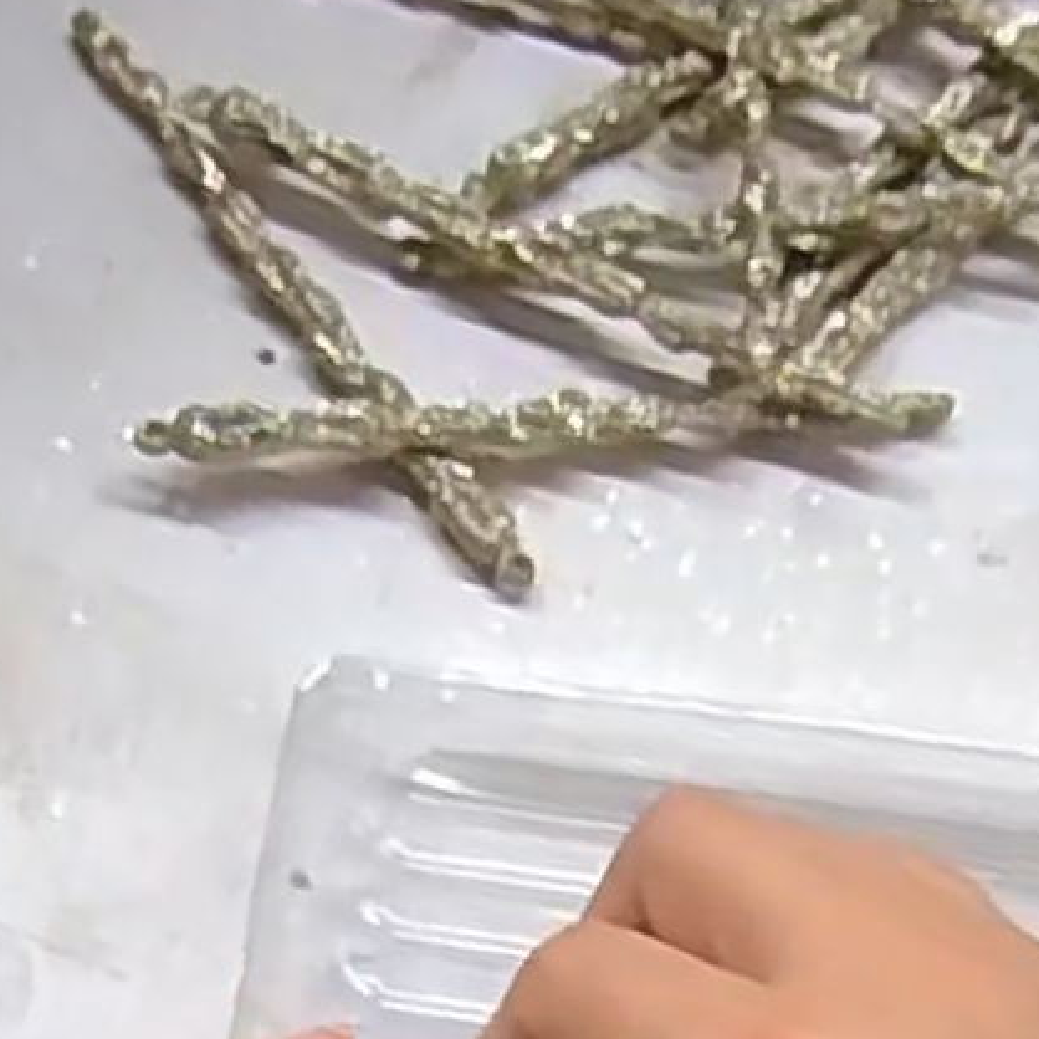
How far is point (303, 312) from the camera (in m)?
0.37
